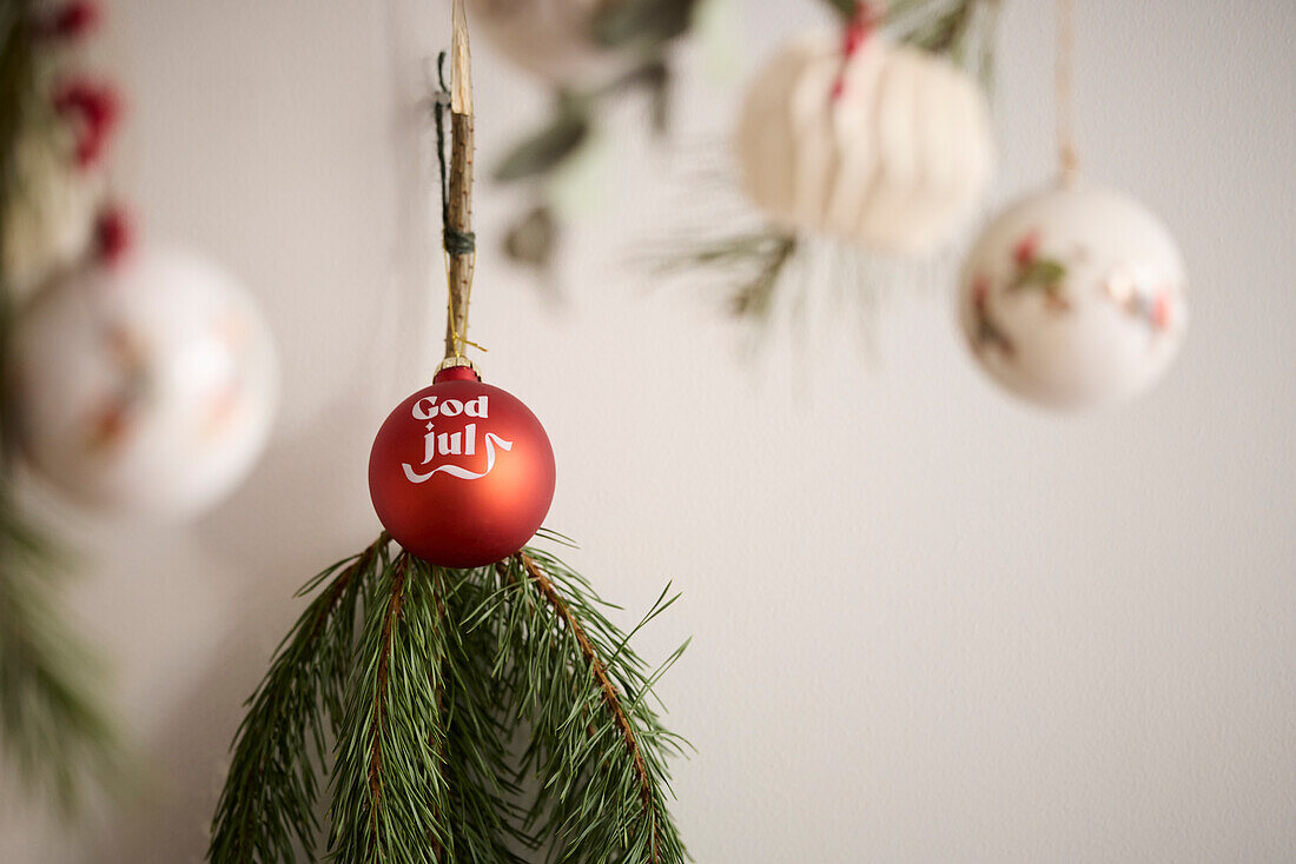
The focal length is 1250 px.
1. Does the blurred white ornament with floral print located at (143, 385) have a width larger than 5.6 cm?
yes
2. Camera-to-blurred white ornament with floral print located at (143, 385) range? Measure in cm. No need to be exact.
38
